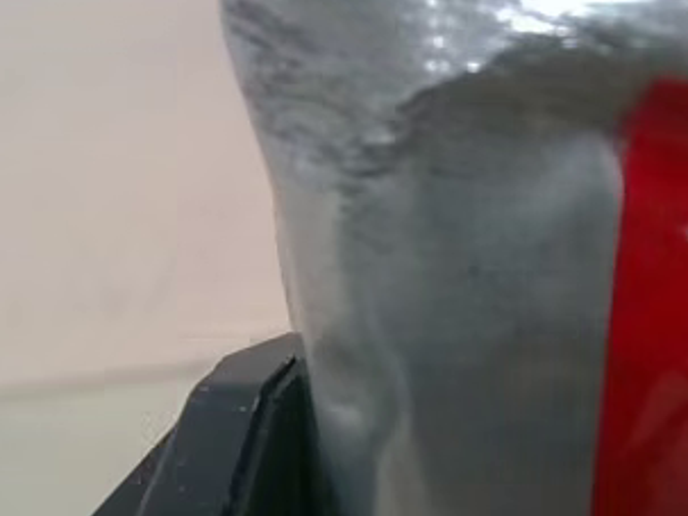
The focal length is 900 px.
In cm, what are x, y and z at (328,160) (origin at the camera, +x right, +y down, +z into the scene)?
(-0.1, -0.6, 5.9)

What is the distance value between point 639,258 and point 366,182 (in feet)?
0.058

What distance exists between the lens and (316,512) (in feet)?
0.271

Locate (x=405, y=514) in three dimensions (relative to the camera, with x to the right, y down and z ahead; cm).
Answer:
(0.5, 2.0, 6.7)

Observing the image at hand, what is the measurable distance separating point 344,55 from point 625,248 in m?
0.021

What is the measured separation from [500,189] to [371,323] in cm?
1.3

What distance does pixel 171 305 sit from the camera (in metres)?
0.213

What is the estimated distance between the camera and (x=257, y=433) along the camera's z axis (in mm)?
73

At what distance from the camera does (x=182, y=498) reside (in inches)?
2.67

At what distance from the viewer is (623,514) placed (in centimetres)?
6.0

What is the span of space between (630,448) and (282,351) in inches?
1.39

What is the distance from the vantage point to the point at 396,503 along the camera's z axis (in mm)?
67

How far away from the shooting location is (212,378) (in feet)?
0.262

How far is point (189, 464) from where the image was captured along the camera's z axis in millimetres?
71

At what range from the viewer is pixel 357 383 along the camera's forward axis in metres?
0.064

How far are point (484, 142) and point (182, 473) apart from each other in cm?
3.5

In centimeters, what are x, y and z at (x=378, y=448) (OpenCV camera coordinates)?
(0.3, 1.4, 6.6)
